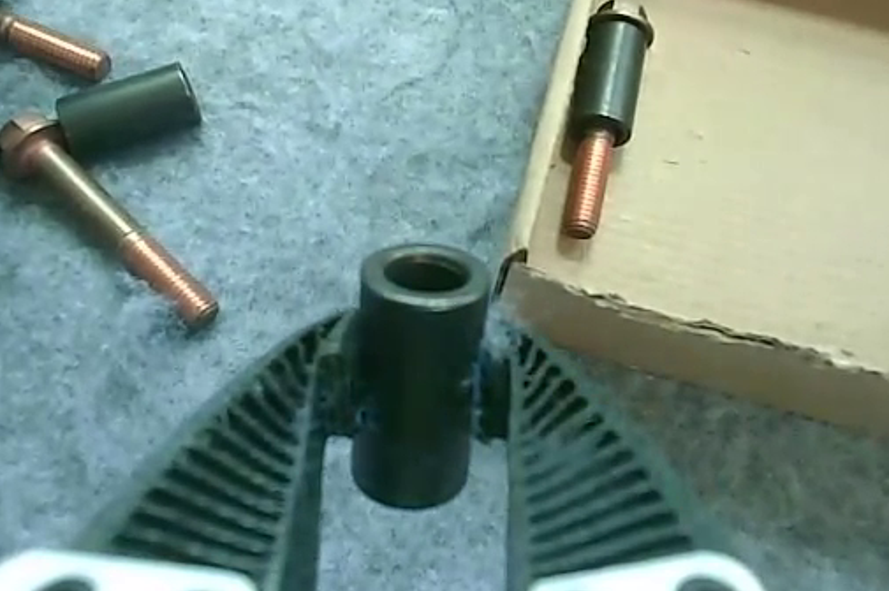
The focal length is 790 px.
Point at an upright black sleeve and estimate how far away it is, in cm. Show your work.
Pixel: (419, 368)
Endpoints: (394, 507), (427, 246)
Size in pixels = √((427 - 394)² + (507 - 246)²) = 263 px
Physical size ≈ 4.0 cm
Distance = focal length · physical size / size in pixels = 790 · 4.0 / 263 = 12.0 cm
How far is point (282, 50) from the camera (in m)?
0.243
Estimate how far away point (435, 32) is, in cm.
25.1
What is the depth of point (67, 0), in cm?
24.5
